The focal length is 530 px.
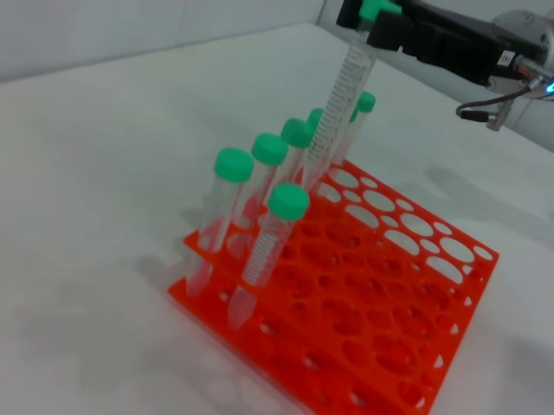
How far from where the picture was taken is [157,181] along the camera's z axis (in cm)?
44.0

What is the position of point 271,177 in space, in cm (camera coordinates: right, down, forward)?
(0.0, -2.0, 32.0)

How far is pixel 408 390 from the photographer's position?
0.301 meters

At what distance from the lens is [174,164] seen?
46.7 cm

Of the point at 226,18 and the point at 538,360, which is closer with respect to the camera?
the point at 538,360

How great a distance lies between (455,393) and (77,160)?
1.094ft

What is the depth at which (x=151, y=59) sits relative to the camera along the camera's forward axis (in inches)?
24.29

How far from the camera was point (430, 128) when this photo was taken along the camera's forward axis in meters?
0.744

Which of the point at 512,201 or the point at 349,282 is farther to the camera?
the point at 512,201

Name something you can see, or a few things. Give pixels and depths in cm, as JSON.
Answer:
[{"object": "held test tube", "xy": [339, 108], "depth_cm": 34.9}, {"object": "rack", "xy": [389, 346], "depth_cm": 31.9}]

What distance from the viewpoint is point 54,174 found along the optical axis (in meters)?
0.404

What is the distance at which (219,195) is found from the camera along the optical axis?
0.956 ft

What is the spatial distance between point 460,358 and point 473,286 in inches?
2.26

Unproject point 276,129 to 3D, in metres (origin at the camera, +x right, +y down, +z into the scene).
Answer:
(0.006, -0.090, 0.587)

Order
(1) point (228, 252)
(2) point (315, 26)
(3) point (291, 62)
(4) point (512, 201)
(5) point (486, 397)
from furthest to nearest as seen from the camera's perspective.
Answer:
(2) point (315, 26) → (3) point (291, 62) → (4) point (512, 201) → (5) point (486, 397) → (1) point (228, 252)

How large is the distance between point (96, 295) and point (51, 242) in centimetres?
5.3

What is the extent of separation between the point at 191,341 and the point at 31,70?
329 mm

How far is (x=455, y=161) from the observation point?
682 mm
